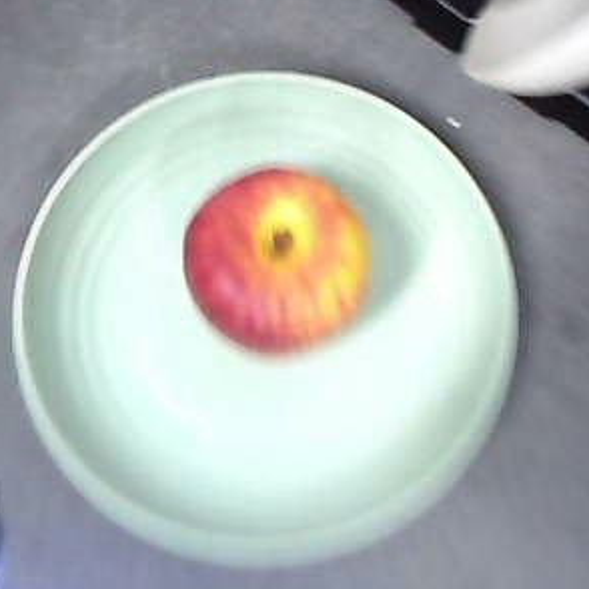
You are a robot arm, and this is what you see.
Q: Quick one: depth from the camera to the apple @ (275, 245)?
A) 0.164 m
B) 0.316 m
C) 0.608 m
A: B
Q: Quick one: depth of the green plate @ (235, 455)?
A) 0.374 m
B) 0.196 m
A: A
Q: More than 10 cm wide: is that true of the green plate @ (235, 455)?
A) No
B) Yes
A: B
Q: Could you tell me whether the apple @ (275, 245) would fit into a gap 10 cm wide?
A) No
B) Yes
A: B
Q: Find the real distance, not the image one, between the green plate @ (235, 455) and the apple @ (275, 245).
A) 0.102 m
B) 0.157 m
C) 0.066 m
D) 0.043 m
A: A
